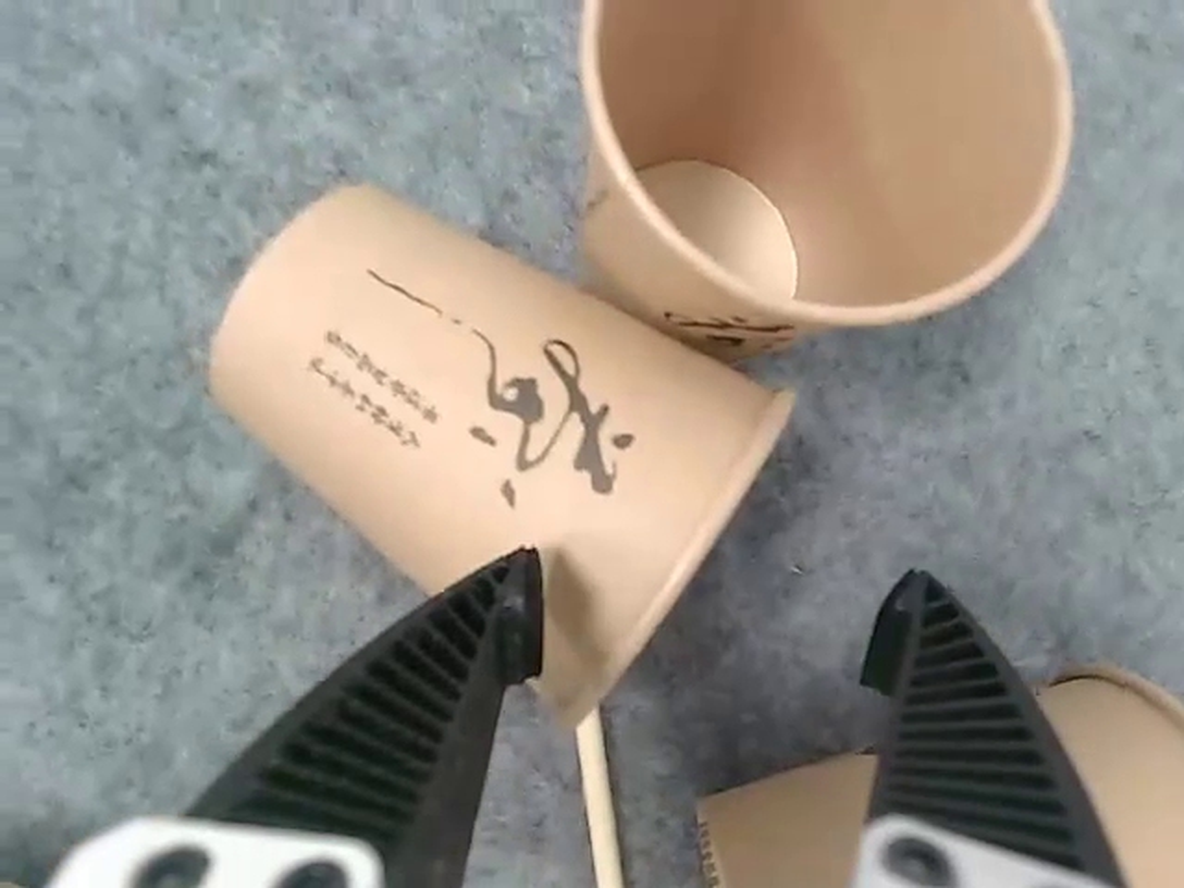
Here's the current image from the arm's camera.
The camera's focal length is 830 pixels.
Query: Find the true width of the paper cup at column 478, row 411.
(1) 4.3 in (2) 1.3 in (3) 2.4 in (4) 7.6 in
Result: 3
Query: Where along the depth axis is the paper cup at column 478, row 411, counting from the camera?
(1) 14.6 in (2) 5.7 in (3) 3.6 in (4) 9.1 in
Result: 2
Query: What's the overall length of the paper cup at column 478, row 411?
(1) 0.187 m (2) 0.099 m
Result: 2
